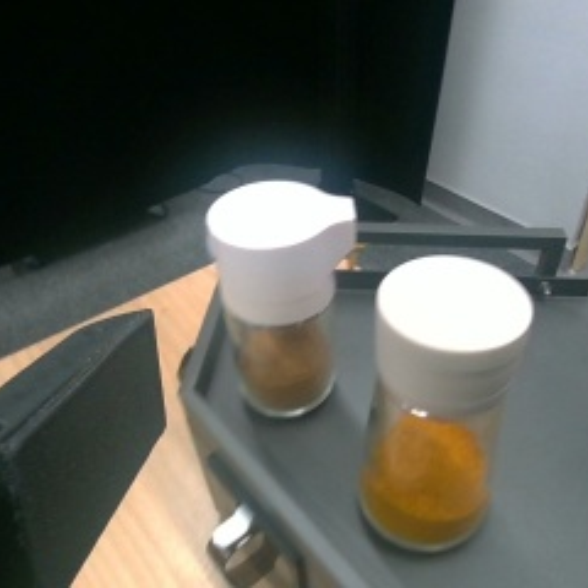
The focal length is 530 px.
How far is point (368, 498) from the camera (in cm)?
25.2
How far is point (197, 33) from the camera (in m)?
1.576
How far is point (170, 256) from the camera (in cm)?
175.6
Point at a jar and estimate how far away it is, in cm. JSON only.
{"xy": [452, 305], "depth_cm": 18.7}
